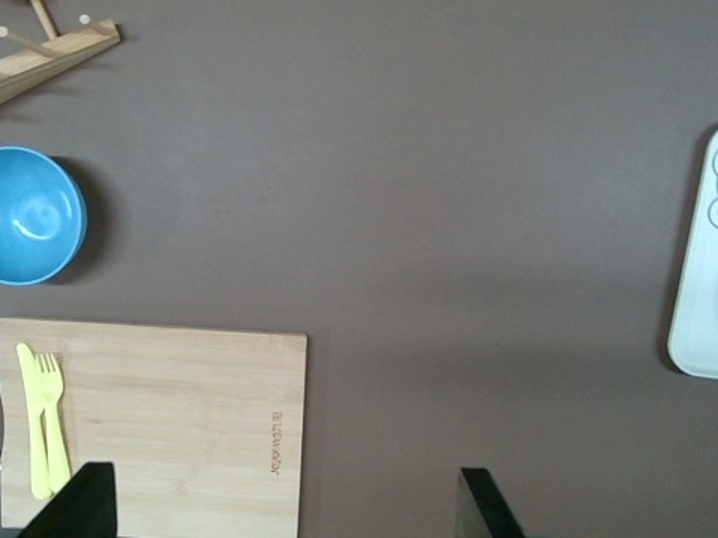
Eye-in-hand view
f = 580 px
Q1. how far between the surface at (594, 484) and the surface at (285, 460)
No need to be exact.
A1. 34cm.

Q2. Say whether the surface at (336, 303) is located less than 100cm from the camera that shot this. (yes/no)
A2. Yes.

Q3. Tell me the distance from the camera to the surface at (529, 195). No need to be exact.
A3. 61cm.

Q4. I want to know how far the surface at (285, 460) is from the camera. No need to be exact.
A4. 61cm.

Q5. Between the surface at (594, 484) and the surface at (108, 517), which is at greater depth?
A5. The surface at (594, 484).

